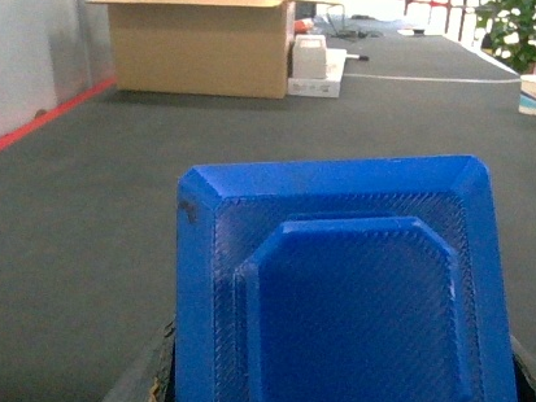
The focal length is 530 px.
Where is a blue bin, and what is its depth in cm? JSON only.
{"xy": [344, 361], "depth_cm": 6.9}
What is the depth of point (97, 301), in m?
0.56
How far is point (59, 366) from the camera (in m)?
0.48
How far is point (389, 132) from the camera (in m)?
1.13
